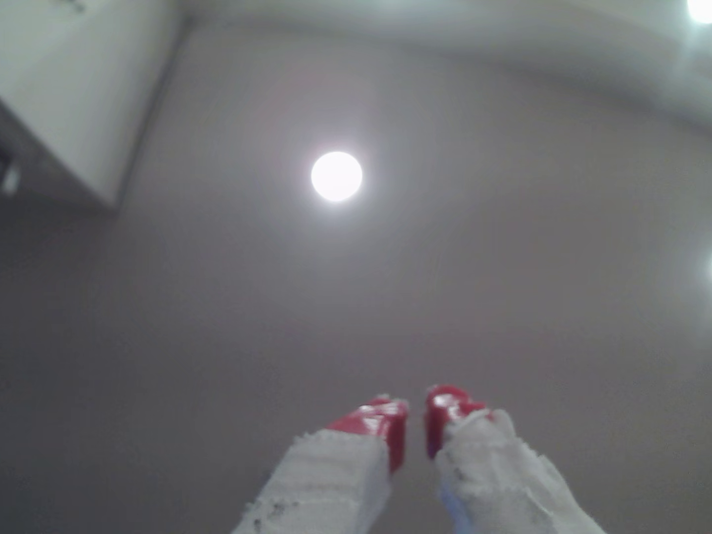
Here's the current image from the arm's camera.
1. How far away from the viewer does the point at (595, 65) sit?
0.913 metres
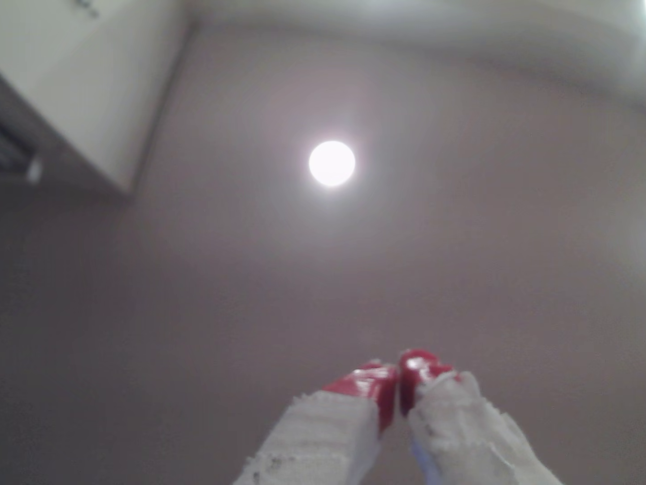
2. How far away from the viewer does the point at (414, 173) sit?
0.912 metres
